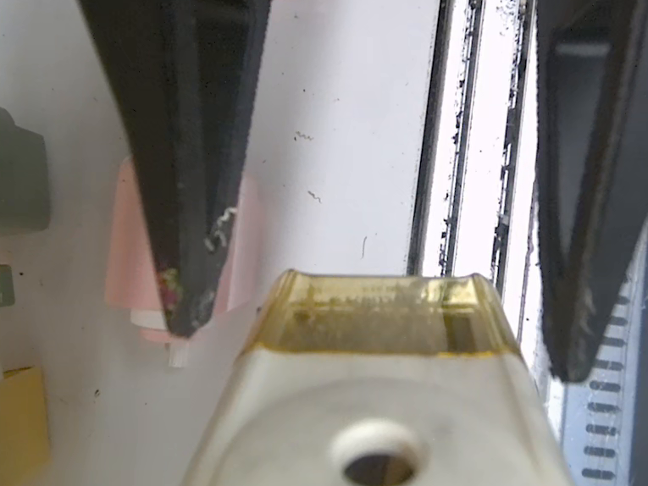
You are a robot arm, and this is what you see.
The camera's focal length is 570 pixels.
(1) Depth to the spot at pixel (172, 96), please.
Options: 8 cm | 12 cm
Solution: 8 cm
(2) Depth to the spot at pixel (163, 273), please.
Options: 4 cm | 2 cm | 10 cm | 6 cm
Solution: 10 cm
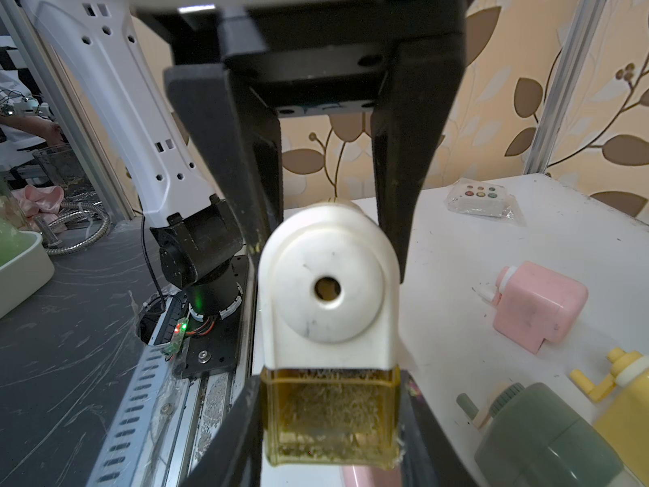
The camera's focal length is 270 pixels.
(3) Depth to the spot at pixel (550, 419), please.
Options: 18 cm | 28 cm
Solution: 18 cm
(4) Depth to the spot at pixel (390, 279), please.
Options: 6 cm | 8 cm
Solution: 8 cm
